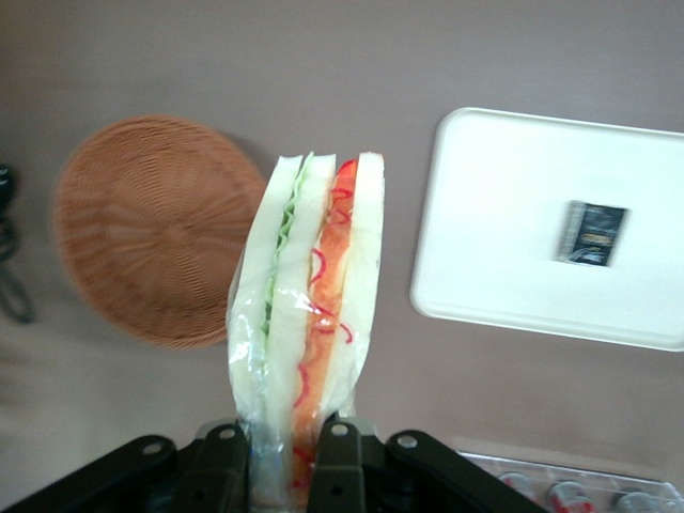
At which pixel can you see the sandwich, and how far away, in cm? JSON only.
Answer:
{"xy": [310, 310], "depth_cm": 12.7}

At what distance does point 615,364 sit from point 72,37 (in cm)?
82.2

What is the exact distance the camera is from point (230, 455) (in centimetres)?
10.4

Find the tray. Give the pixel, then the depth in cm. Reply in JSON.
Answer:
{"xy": [501, 235], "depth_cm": 52.5}

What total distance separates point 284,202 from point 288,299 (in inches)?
1.84

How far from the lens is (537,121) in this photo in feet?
1.603

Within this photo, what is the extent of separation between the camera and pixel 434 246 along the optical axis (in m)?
0.537

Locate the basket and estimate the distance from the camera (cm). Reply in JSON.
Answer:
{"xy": [150, 229], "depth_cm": 55.9}

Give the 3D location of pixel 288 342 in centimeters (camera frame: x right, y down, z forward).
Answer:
(-1.7, 2.4, 12.3)

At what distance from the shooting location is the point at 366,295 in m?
0.131

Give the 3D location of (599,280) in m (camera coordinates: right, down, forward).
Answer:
(0.324, 0.024, 0.526)

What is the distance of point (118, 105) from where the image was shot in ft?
1.750

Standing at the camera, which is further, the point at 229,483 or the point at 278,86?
the point at 278,86

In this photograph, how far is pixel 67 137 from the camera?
0.550 meters

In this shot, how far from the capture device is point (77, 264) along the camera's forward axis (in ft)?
1.777

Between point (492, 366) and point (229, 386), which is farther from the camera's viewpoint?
point (229, 386)

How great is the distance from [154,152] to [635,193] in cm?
59.8

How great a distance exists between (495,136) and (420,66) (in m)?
0.122

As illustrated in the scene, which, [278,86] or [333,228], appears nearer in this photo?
[333,228]

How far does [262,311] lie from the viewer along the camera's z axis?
12.9 cm
